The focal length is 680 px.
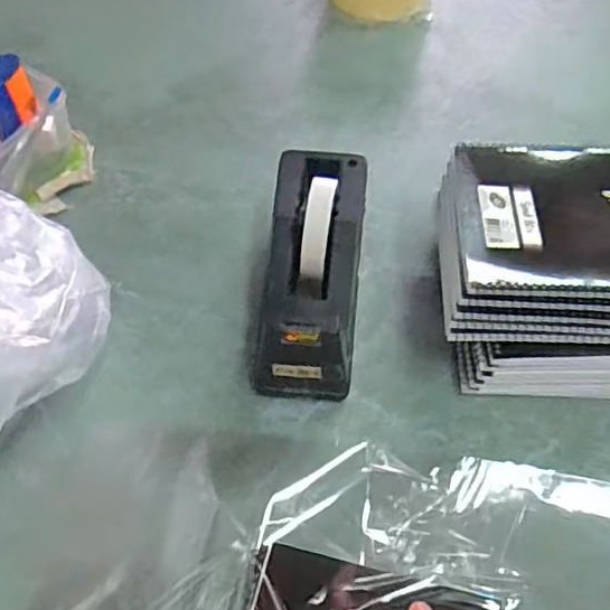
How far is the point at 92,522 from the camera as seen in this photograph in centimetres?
49.8

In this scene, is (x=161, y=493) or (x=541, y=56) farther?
(x=541, y=56)

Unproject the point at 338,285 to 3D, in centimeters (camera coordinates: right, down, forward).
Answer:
(2.7, -1.5, 54.5)

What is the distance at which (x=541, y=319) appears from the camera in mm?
497

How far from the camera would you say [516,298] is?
48.6cm

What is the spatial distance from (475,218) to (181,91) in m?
0.48

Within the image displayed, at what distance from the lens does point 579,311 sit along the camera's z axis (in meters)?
0.49

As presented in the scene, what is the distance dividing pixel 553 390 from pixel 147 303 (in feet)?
1.20

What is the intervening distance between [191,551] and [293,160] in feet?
1.13

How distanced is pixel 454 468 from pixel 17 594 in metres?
0.34

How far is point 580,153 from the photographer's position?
1.861ft

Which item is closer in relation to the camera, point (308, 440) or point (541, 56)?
point (308, 440)

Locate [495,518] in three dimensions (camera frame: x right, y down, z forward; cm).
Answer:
(14.1, 15.8, 48.8)

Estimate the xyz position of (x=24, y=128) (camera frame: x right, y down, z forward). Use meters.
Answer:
(-0.277, -0.173, 0.684)

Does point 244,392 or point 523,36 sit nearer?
point 244,392

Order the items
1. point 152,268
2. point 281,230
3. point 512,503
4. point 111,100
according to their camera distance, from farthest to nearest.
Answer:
point 111,100
point 152,268
point 281,230
point 512,503

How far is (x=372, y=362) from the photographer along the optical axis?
22.95 inches

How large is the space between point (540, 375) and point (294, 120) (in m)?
0.42

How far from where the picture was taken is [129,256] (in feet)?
2.20

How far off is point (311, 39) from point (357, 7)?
7.3 cm

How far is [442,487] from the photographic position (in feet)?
1.65

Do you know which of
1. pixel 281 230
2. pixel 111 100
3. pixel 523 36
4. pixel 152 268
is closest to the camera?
pixel 281 230

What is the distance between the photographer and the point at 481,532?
1.576 feet
